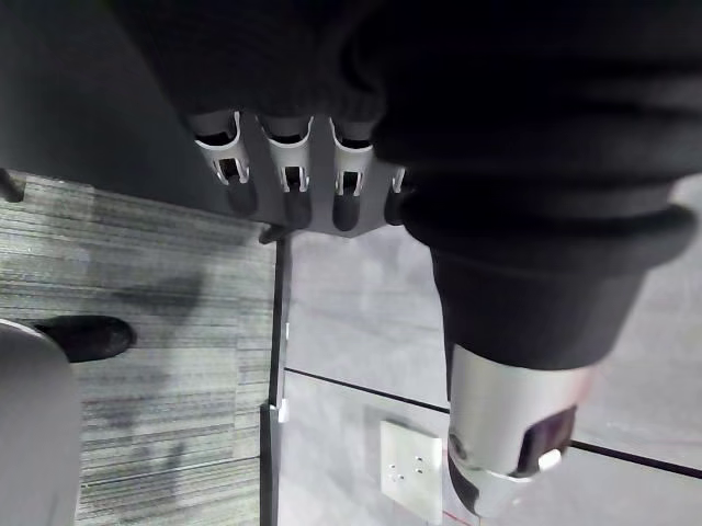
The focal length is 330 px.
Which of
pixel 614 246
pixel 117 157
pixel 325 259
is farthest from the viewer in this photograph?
pixel 325 259

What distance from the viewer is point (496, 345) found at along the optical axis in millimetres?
70

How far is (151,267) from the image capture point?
22.97 inches

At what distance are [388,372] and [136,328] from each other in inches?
17.34

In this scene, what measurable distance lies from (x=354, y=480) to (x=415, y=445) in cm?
13.6

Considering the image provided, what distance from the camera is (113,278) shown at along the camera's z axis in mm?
551

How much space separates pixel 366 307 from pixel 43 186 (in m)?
0.53

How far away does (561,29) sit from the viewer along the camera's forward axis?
0.03 metres

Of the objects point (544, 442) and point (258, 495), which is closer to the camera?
point (544, 442)

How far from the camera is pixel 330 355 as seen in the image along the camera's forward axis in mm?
518

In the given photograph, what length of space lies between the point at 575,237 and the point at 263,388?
2.316 ft

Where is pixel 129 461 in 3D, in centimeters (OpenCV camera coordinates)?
(-37.1, 30.3, 54.1)

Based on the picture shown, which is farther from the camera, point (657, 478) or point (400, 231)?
point (400, 231)

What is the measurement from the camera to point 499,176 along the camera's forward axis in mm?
51

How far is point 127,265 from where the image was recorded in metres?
0.56

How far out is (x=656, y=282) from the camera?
20.4cm

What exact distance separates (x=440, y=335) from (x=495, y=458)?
0.26m

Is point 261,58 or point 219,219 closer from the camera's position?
point 261,58

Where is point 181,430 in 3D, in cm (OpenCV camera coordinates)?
(-31.1, 27.2, 58.7)

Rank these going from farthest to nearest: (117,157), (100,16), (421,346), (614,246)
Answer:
(421,346)
(117,157)
(100,16)
(614,246)

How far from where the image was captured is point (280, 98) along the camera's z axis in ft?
0.23

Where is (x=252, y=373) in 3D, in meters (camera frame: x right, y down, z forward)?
(-0.212, 0.197, 0.666)

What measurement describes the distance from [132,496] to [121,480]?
0.03m
